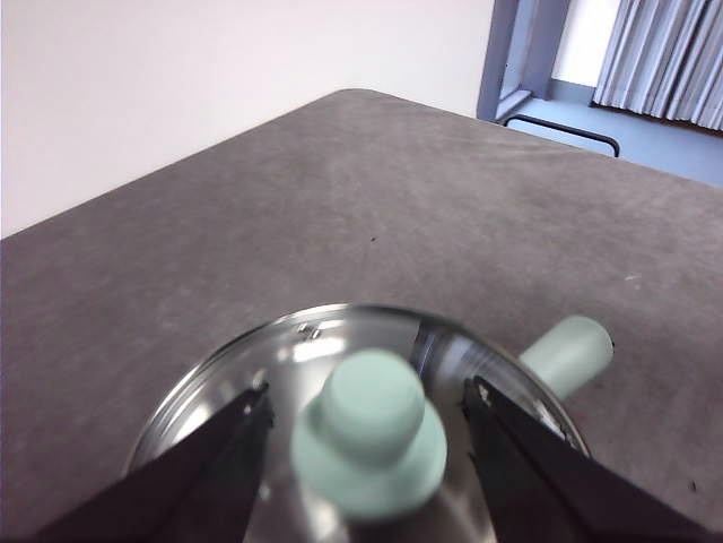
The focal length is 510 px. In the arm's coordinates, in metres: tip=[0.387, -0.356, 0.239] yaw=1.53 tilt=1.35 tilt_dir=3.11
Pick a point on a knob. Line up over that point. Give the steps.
Knob: pixel (373, 436)
Going straight down, the gripper lands at: (371, 435)
Error right in the image ≈ 0.001 m
Error up in the image ≈ 0.000 m
Image right, in the arm's axes = (cos(yaw), sin(yaw)) = (cos(1.53), sin(1.53)) = (0.041, 0.999)
Image up, in the arm's axes = (-sin(yaw), cos(yaw)) = (-0.999, 0.041)
Move = error right · image right + error up · image up = 0.001 · (0.041, 0.999) + 0.000 · (-0.999, 0.041) = (0.000, 0.001) m
Target = tip + move = (0.387, -0.356) + (0.000, 0.001) = (0.387, -0.355) m
Distance to move = √(0.000² + 0.001²) = 0.001 m
Lined up before moving (within 0.02 m)? 0.001 < 0.02, so yes
